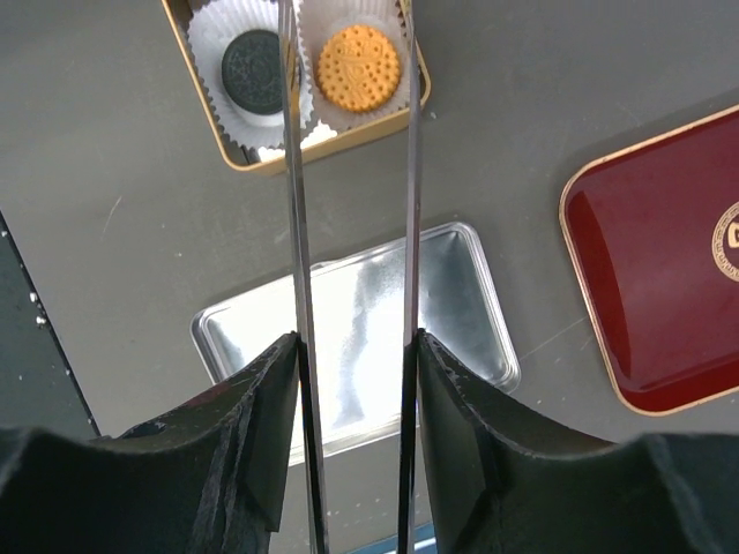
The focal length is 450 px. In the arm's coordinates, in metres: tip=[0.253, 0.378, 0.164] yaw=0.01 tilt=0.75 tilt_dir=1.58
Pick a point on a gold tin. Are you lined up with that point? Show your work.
Gold tin: at (360, 132)
Going straight down, the gripper lands at: (359, 284)
Error right in the picture ~ 0.000 m
Error up in the picture ~ 0.087 m
Picture right, in the arm's axes = (cos(yaw), sin(yaw)) = (cos(0.01), sin(0.01)) = (1.000, 0.010)
Picture up, in the arm's axes = (-sin(yaw), cos(yaw)) = (-0.010, 1.000)
Move = error right * picture right + error up * picture up = 0.000 * (1.000, 0.010) + 0.087 * (-0.010, 1.000) = (-0.001, 0.087) m
Target = tip + move = (0.253, 0.378) + (-0.001, 0.087) = (0.252, 0.465) m
Distance to move = sqrt((-0.001)**2 + 0.087**2) = 0.087 m
Lined up (within 0.02 m)? 0.087 >= 0.02, so no
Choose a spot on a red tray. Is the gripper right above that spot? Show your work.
Red tray: at (670, 266)
Going straight down, the gripper lands at: (359, 284)
Error right in the picture ~ 0.199 m
Error up in the picture ~ 0.015 m
Picture right, in the arm's axes = (cos(yaw), sin(yaw)) = (cos(0.01), sin(0.01)) = (1.000, 0.010)
Picture up, in the arm's axes = (-sin(yaw), cos(yaw)) = (-0.010, 1.000)
Move = error right * picture right + error up * picture up = 0.199 * (1.000, 0.010) + 0.015 * (-0.010, 1.000) = (0.199, 0.017) m
Target = tip + move = (0.253, 0.378) + (0.199, 0.017) = (0.452, 0.395) m
Distance to move = sqrt(0.199**2 + 0.017**2) = 0.200 m
Lined up (within 0.02 m)? 0.200 >= 0.02, so no
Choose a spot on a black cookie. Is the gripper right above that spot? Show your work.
Black cookie: at (254, 69)
Going straight down, the gripper lands at: (359, 284)
Error right in the picture ~ -0.062 m
Error up in the picture ~ 0.126 m
Picture right, in the arm's axes = (cos(yaw), sin(yaw)) = (cos(0.01), sin(0.01)) = (1.000, 0.010)
Picture up, in the arm's axes = (-sin(yaw), cos(yaw)) = (-0.010, 1.000)
Move = error right * picture right + error up * picture up = -0.062 * (1.000, 0.010) + 0.126 * (-0.010, 1.000) = (-0.063, 0.125) m
Target = tip + move = (0.253, 0.378) + (-0.063, 0.125) = (0.190, 0.503) m
Distance to move = sqrt((-0.063)**2 + 0.125**2) = 0.140 m
Lined up (within 0.02 m)? 0.140 >= 0.02, so no
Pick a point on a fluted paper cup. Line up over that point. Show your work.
Fluted paper cup: at (208, 34)
Going straight down, the gripper lands at: (359, 284)
Error right in the picture ~ -0.086 m
Error up in the picture ~ 0.142 m
Picture right, in the arm's axes = (cos(yaw), sin(yaw)) = (cos(0.01), sin(0.01)) = (1.000, 0.010)
Picture up, in the arm's axes = (-sin(yaw), cos(yaw)) = (-0.010, 1.000)
Move = error right * picture right + error up * picture up = -0.086 * (1.000, 0.010) + 0.142 * (-0.010, 1.000) = (-0.087, 0.141) m
Target = tip + move = (0.253, 0.378) + (-0.087, 0.141) = (0.166, 0.519) m
Distance to move = sqrt((-0.087)**2 + 0.141**2) = 0.166 m
Lined up to begin with (within 0.02 m)? 0.166 >= 0.02, so no
